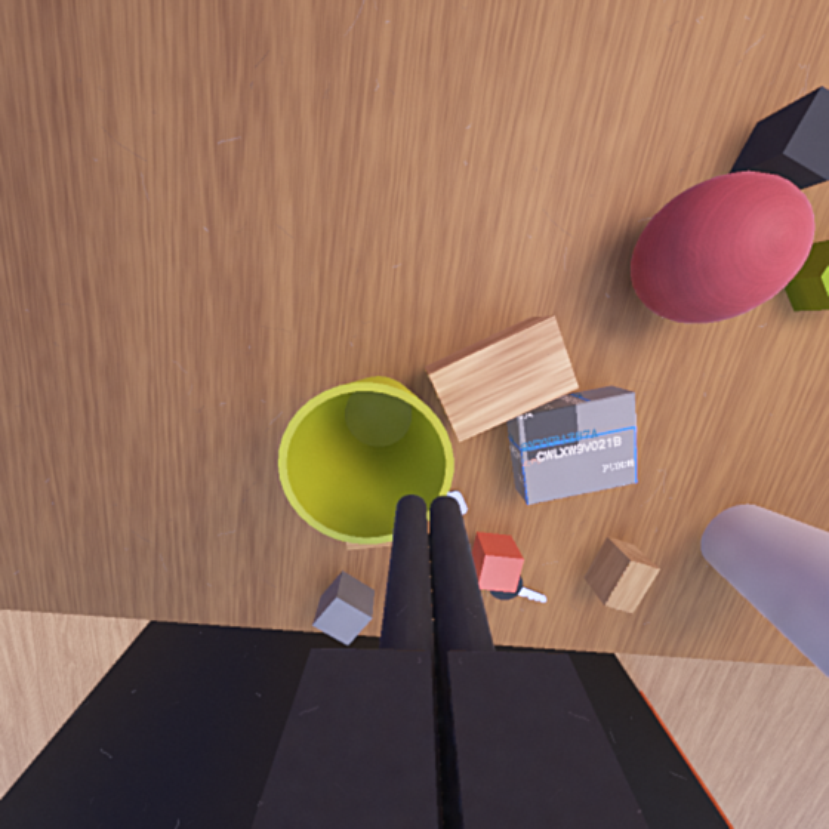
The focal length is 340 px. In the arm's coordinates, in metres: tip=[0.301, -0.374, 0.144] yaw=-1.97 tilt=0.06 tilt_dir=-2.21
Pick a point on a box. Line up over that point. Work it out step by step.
Box: pixel (575, 444)
Where the gripper would land: (418, 462)
Gap right in the image ≈ 0.095 m
Gap up in the image ≈ 0.000 m
Image right, in the arm's axes = (cos(yaw), sin(yaw)) = (cos(-1.97), sin(-1.97)) = (-0.389, -0.921)
Image up, in the arm's axes = (-sin(yaw), cos(yaw)) = (0.921, -0.389)
Move = gap right × image right + gap up × image up = 0.095 × (-0.389, -0.921) + 0.000 × (0.921, -0.389) = (-0.037, -0.087) m
Target = tip + move = (0.301, -0.374) + (-0.037, -0.087) = (0.264, -0.461) m
Distance to move = √((-0.037)² + (-0.087)²) = 0.095 m
Lined up already (within 0.02 m)? 0.095 ≥ 0.02, so no
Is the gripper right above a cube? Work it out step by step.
Cube: pixel (496, 561)
Where the gripper would land: (418, 462)
Gap right in the image ≈ 0.054 m
Gap up in the image ≈ -0.078 m
Image right, in the arm's axes = (cos(yaw), sin(yaw)) = (cos(-1.97), sin(-1.97)) = (-0.389, -0.921)
Image up, in the arm's axes = (-sin(yaw), cos(yaw)) = (0.921, -0.389)
Move = gap right × image right + gap up × image up = 0.054 × (-0.389, -0.921) + (-0.078) × (0.921, -0.389) = (-0.093, -0.019) m
Target = tip + move = (0.301, -0.374) + (-0.093, -0.019) = (0.208, -0.393) m
Distance to move = √((-0.093)² + (-0.019)²) = 0.095 m
Lined up (within 0.02 m)? 0.095 ≥ 0.02, so no
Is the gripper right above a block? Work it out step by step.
Block: pixel (502, 376)
Where the gripper would land: (418, 462)
Gap right in the image ≈ 0.045 m
Gap up in the image ≈ 0.042 m
Image right, in the arm's axes = (cos(yaw), sin(yaw)) = (cos(-1.97), sin(-1.97)) = (-0.389, -0.921)
Image up, in the arm's axes = (-sin(yaw), cos(yaw)) = (0.921, -0.389)
Move = gap right × image right + gap up × image up = 0.045 × (-0.389, -0.921) + 0.042 × (0.921, -0.389) = (0.021, -0.058) m
Target = tip + move = (0.301, -0.374) + (0.021, -0.058) = (0.322, -0.432) m
Distance to move = √(0.021² + (-0.058)²) = 0.062 m
Lined up (within 0.02 m)? 0.062 ≥ 0.02, so no
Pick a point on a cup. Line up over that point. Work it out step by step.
Cup: pixel (363, 458)
Where the gripper would land: (418, 462)
Gap right in the image ≈ -0.030 m
Gap up in the image ≈ -0.008 m
Image right, in the arm's axes = (cos(yaw), sin(yaw)) = (cos(-1.97), sin(-1.97)) = (-0.389, -0.921)
Image up, in the arm's axes = (-sin(yaw), cos(yaw)) = (0.921, -0.389)
Move = gap right × image right + gap up × image up = -0.030 × (-0.389, -0.921) + (-0.008) × (0.921, -0.389) = (0.004, 0.031) m
Target = tip + move = (0.301, -0.374) + (0.004, 0.031) = (0.305, -0.343) m
Distance to move = √(0.004² + 0.031²) = 0.031 m
Lined up already (within 0.02 m)? 0.031 ≥ 0.02, so no
